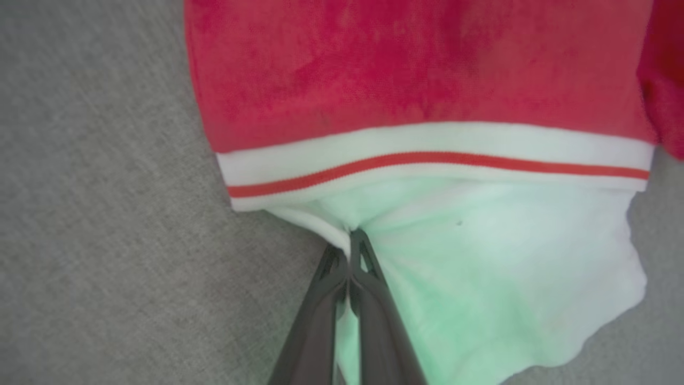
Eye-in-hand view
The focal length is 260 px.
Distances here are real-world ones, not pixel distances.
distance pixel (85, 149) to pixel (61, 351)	7.2 centimetres
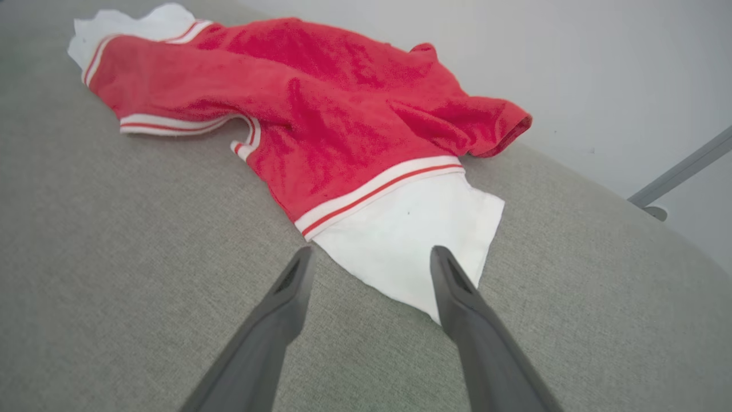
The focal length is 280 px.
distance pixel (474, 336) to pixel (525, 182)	25.9 centimetres
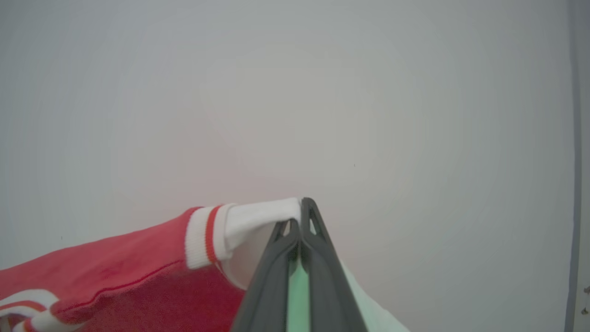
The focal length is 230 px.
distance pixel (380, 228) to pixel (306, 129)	15.8 centimetres
